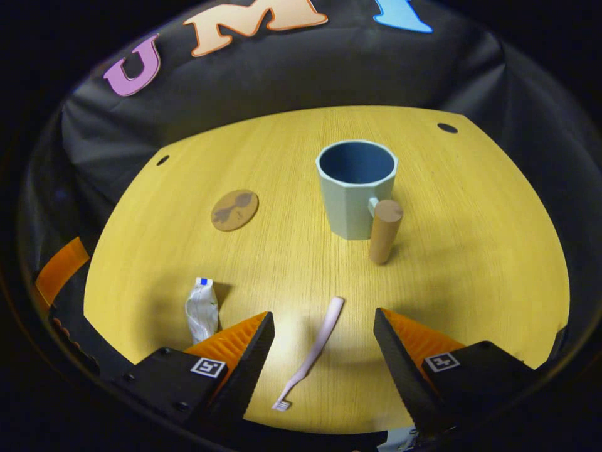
Locate the cup and estimate the distance from the camera (inches).
357,188, 6.2 inches
Estimate how far from the lens the spot at 400,355 is. I need it in inches.
2.9
How much distance separates the camera from the spot at 483,238, in inches?
7.3
Camera-to-brush range, in inches?
6.5
